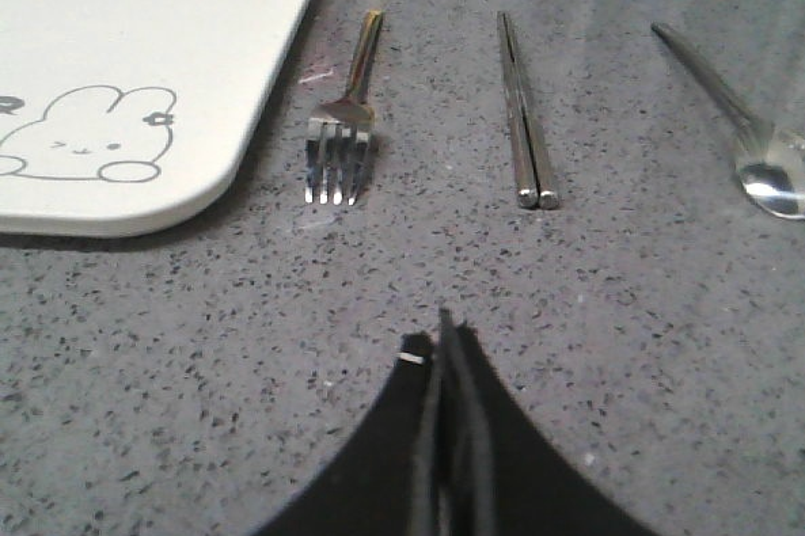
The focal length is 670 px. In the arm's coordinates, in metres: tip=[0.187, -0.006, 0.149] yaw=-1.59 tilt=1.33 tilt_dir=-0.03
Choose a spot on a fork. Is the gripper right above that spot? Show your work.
Fork: pixel (345, 121)
Spot straight below the gripper: (444, 523)
Offset right in the picture: about -0.034 m
Offset up in the picture: about 0.140 m
Picture right, in the arm's axes = (cos(yaw), sin(yaw)) = (cos(-1.59), sin(-1.59)) = (-0.019, -1.000)
Picture up, in the arm's axes = (-sin(yaw), cos(yaw)) = (1.000, -0.019)
Move = offset right * picture right + offset up * picture up = -0.034 * (-0.019, -1.000) + 0.140 * (1.000, -0.019) = (0.141, 0.031) m
New position = tip + move = (0.187, -0.006) + (0.141, 0.031) = (0.328, 0.025) m
Distance to move = sqrt(0.141^2 + 0.031^2) = 0.144 m
Lined up (within 0.02 m)? 0.144 >= 0.02, so no
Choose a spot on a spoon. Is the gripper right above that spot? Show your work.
Spoon: pixel (754, 135)
Spot straight below the gripper: (444, 523)
Offset right in the picture: about 0.133 m
Offset up in the picture: about 0.170 m
Picture right, in the arm's axes = (cos(yaw), sin(yaw)) = (cos(-1.59), sin(-1.59)) = (-0.019, -1.000)
Picture up, in the arm's axes = (-sin(yaw), cos(yaw)) = (1.000, -0.019)
Move = offset right * picture right + offset up * picture up = 0.133 * (-0.019, -1.000) + 0.170 * (1.000, -0.019) = (0.167, -0.136) m
New position = tip + move = (0.187, -0.006) + (0.167, -0.136) = (0.354, -0.142) m
Distance to move = sqrt(0.167^2 + (-0.136)^2) = 0.215 m
Lined up (within 0.02 m)? 0.215 >= 0.02, so no
